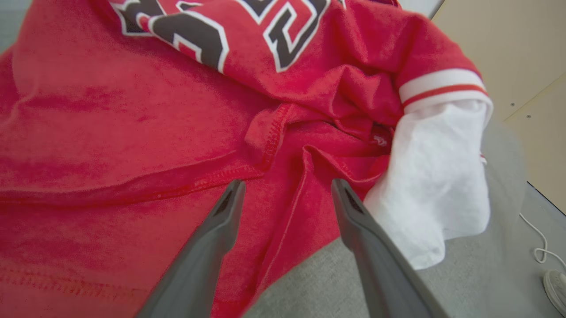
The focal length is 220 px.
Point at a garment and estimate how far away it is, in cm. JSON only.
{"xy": [110, 123], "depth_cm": 10.5}
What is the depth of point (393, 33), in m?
0.119
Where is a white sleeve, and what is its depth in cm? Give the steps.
Location: (437, 176)
Opposite edges: (376, 183), (487, 185)
Size in the image = √((487 − 376)² + (185 − 183)²) = 111 px
Real size ≈ 5.6 cm
Distance from the camera = focal length × real size ÷ size in the image = 220 × 5.6 ÷ 111 = 11.1 cm
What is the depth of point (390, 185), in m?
0.107
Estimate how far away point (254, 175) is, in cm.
12.1
